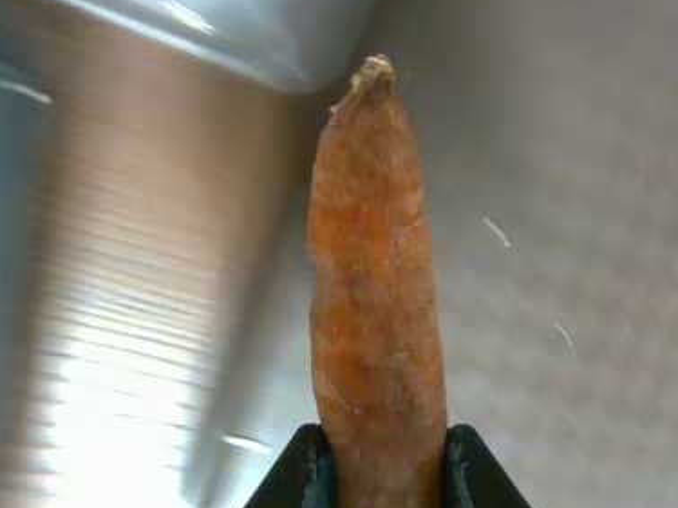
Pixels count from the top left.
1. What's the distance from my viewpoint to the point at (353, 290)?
8.2 cm
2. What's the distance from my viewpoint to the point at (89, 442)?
18.7 cm
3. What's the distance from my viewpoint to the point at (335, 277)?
8.3 cm
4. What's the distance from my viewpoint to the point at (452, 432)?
8.8 cm
